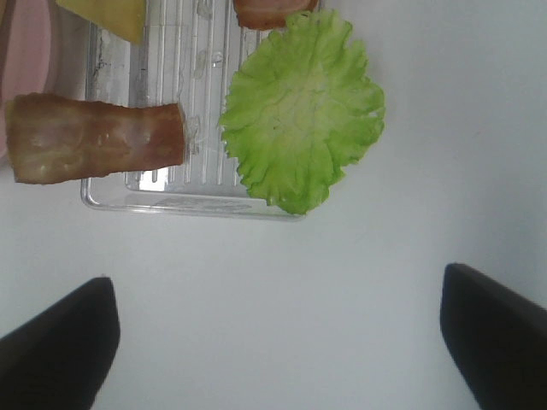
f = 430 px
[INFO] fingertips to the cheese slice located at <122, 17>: 22.1 cm
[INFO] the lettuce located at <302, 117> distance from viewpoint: 24.6 cm
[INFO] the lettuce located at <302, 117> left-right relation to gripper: Right
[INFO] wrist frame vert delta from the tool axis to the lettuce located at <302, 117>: Up by 2.3 cm
